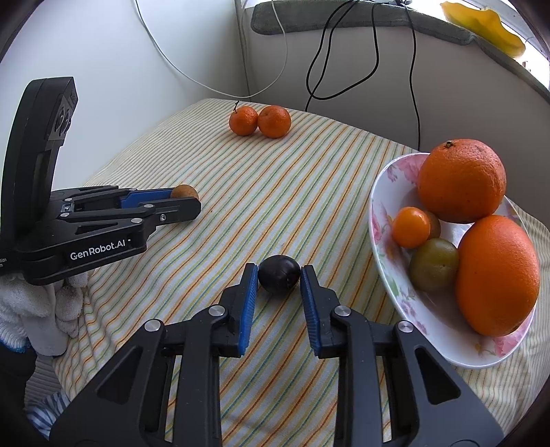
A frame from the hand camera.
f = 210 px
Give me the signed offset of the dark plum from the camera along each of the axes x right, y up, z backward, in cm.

(0.2, -3.1, -11.3)

